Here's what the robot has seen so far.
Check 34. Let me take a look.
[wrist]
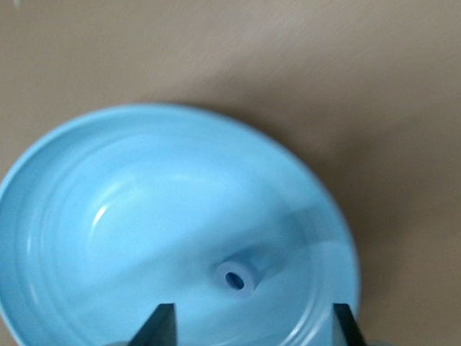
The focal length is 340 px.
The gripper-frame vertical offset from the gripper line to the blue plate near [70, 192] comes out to six centimetres up.
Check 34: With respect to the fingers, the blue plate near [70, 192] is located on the left.
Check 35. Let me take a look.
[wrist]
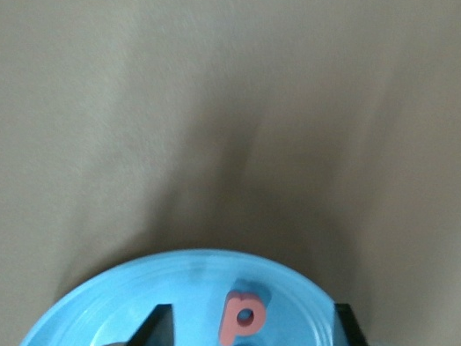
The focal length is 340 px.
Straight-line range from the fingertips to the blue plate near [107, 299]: eight centimetres.
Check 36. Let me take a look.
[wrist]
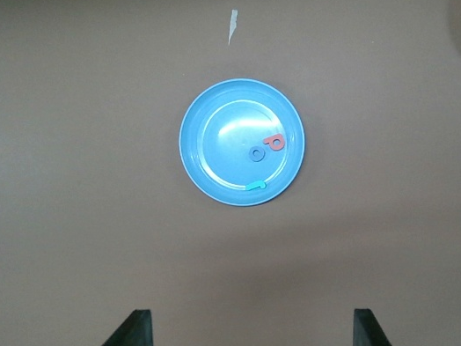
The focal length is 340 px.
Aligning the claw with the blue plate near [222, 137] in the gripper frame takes seven centimetres left and eleven centimetres up.
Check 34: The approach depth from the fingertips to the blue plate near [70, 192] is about two centimetres.
